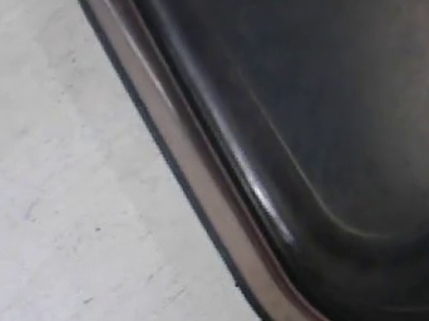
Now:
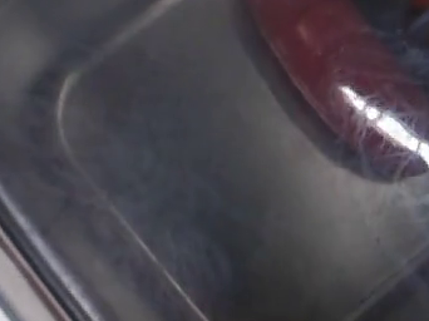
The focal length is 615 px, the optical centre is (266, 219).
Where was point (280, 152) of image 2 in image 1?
[413, 20]
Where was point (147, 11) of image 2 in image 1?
out of view
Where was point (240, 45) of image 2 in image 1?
out of view
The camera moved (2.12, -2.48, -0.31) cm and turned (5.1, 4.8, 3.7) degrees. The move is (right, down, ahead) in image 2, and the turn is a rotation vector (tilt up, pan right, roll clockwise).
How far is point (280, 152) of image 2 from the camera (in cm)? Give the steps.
Match in image 1: (413, 20)
Lens distortion: small
Without the rotation = (413, 20) rotated by (-5.1, -4.8, -3.7) degrees = (346, 74)
Disparity in y = 74 - 152 = -78 px
Pixels from centre = 74 - 219 = -145 px
Depth = (focal length × move down - pixels from centre × move ahead) / disparity = (615 × (-2.48) - (-145) × (-0.31)) / (-78) = (-1525.2 - 44.95) / (-78) = -1570.15 / (-78) = 20.1 cm
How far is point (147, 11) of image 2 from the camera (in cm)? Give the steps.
Match in image 1: out of view, so can't triangulate
Estimated depth ≈ 20.2 cm
